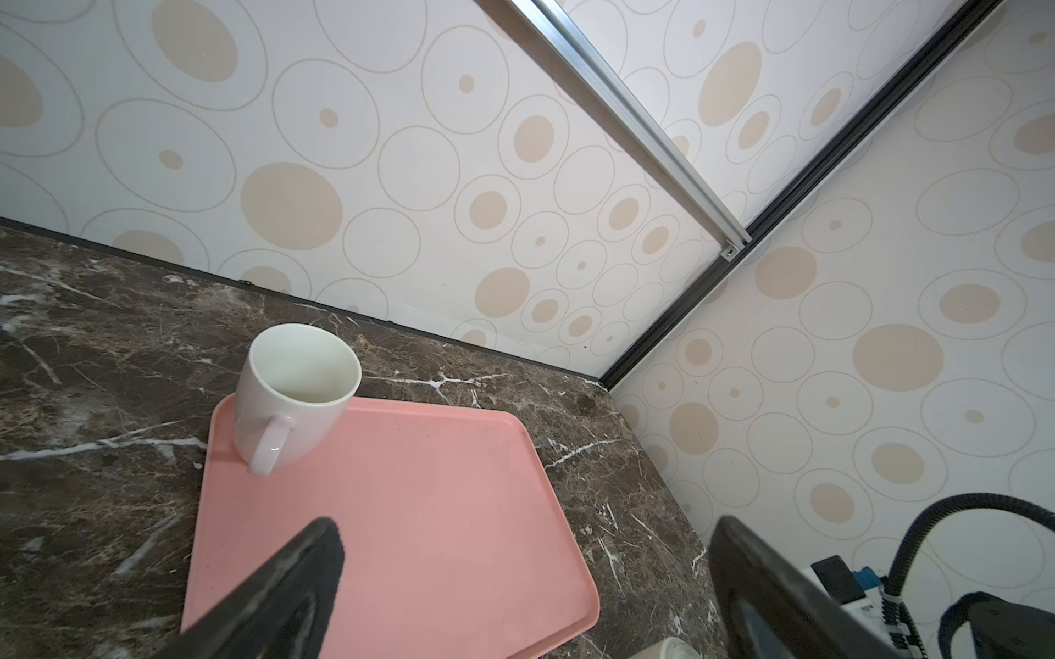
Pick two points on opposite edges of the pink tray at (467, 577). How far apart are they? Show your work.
Actual span ≈ 38.8 cm
Edge pixels: (198, 514), (578, 549)
Apparent span = √((578 − 198)² + (549 − 514)²) = 382 px
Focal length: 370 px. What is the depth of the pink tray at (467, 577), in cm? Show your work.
Depth = focal length × actual span ÷ apparent span = 370 × 38.8 ÷ 382 = 37.6 cm
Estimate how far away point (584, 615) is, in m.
0.41
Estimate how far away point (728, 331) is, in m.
0.80
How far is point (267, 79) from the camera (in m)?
0.36
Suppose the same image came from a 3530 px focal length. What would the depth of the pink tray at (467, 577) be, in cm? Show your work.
Depth = focal length × actual span ÷ apparent span = 3530 × 38.8 ÷ 382 = 358.5 cm
